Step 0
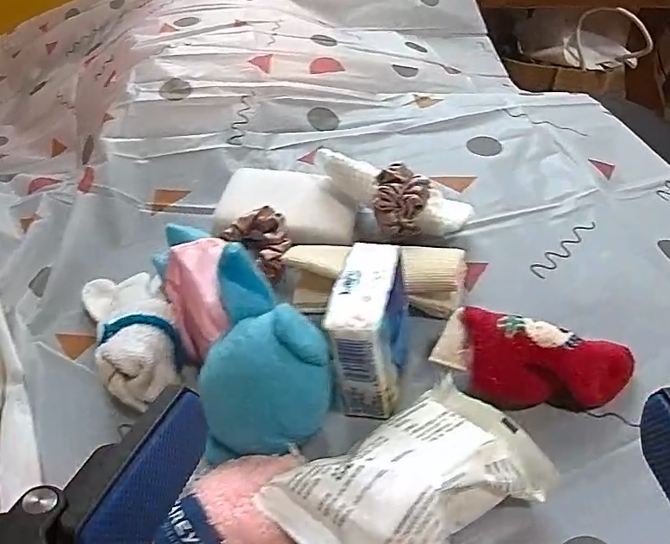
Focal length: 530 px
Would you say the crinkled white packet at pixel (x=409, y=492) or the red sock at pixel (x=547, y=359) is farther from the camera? That would be the red sock.
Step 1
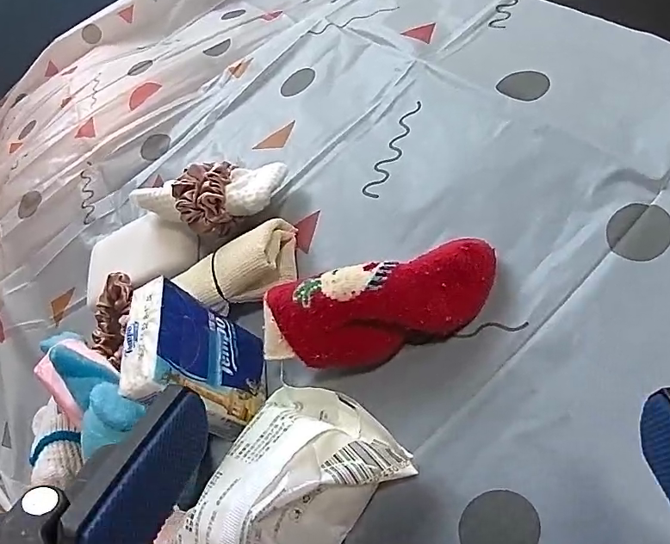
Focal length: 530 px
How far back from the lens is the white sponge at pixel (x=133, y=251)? Approximately 35.4 cm.
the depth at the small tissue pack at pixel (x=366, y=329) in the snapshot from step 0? Depth: 21.6 cm.
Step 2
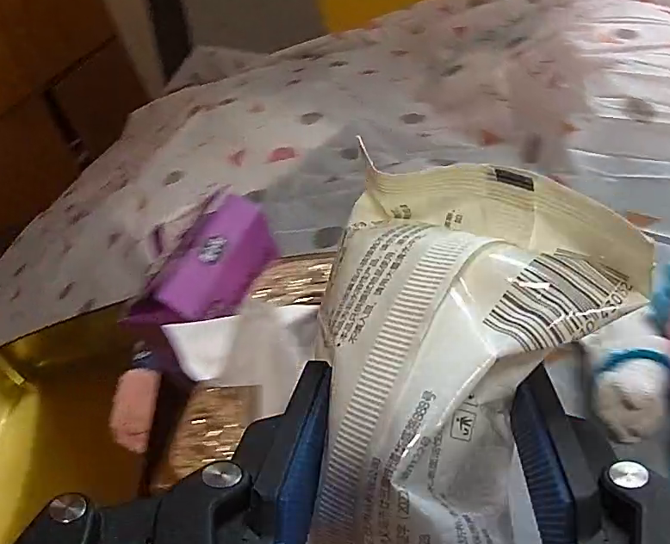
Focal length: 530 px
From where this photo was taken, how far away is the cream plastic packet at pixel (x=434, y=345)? I'd estimate 9.8 cm.
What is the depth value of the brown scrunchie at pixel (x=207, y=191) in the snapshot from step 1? That's 29.8 cm.
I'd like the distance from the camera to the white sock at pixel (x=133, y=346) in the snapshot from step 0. It's roughly 25.1 cm from the lens.
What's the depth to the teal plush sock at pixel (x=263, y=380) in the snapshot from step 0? Its depth is about 22.1 cm.
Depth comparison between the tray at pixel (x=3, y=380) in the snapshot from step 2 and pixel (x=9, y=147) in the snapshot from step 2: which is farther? The farther one is pixel (x=9, y=147) in the snapshot from step 2.
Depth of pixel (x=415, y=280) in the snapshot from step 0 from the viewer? Its depth is about 29.6 cm.
